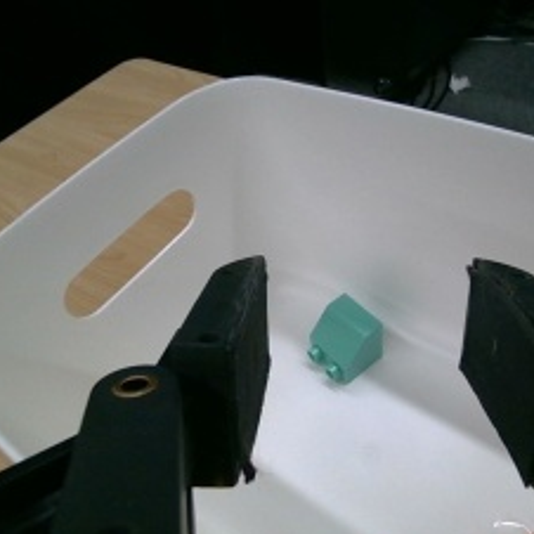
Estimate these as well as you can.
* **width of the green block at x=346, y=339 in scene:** 4.2 cm
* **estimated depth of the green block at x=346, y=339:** 28.4 cm
